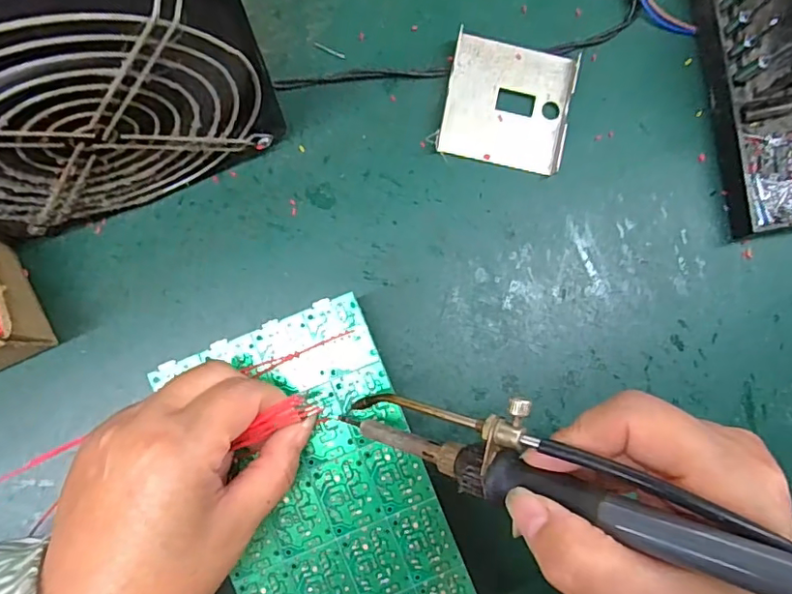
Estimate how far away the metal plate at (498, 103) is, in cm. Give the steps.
Endpoints: (446, 89), (568, 115)
Physical size ≈ 6.8 cm
Size in pixels = √((568 - 446)² + (115 - 89)²) = 125 px
Focal length ≈ 540 px
Distance = focal length × physical size / size in pixels = 540 × 6.8 / 125 = 29.4 cm
